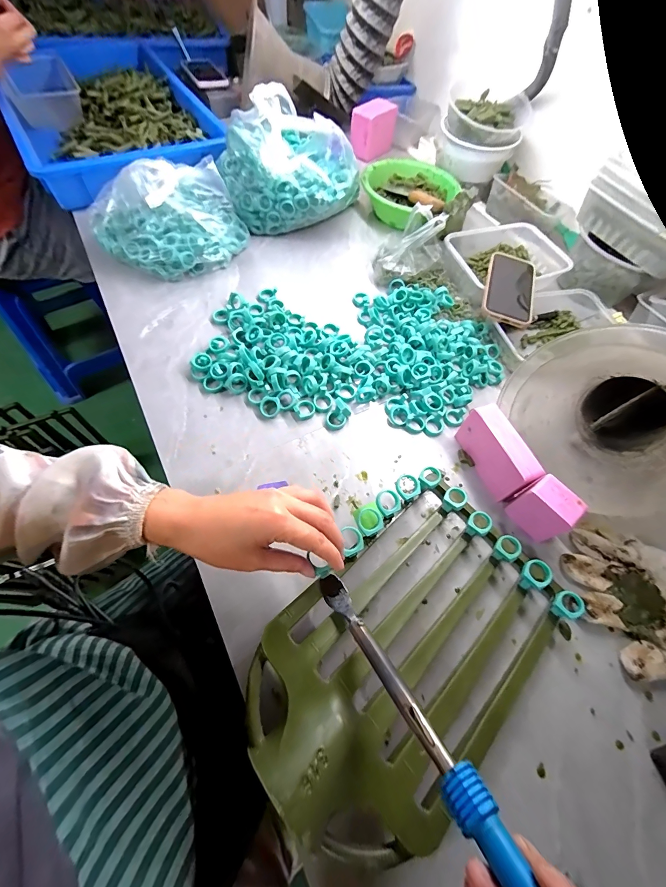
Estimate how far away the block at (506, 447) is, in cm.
44.5
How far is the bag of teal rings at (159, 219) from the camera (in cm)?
57.9
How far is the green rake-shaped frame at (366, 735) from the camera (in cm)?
33.3
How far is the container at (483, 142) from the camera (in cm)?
74.7
